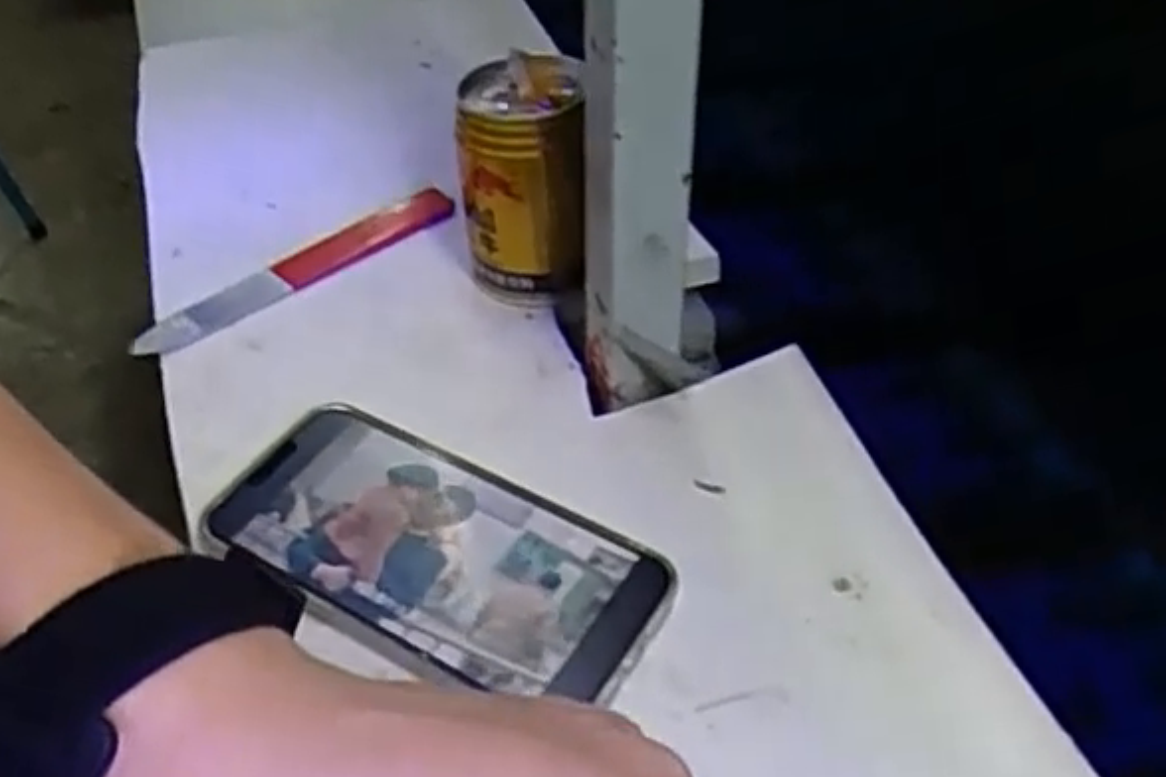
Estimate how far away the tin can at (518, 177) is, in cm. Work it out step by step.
Edges: (519, 50), (518, 302)
True span across the view: about 11.1 cm
Apparent span = sqrt((519 - 518)^2 + (302 - 50)^2) = 252 px
Focal length: about 1220 px
Distance from the camera = focal length * true span / apparent span = 1220 * 11.1 / 252 = 53.7 cm
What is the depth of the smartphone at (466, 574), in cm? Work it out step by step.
Edges: (246, 469), (633, 663)
True span across the view: about 15.6 cm
Apparent span = sqrt((633 - 246)^2 + (663 - 469)^2) = 433 px
Distance from the camera = focal length * true span / apparent span = 1220 * 15.6 / 433 = 44.0 cm
